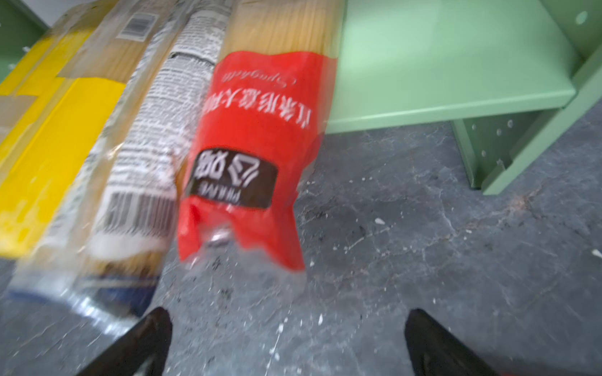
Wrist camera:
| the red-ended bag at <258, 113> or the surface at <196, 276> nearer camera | The red-ended bag at <258, 113>. |
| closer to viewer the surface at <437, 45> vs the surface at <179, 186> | The surface at <179, 186>. |
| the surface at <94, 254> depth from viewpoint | 10.8 cm. |
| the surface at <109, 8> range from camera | 24.6 cm. |
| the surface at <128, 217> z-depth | 11.5 cm. |
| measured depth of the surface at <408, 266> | 22.4 cm. |
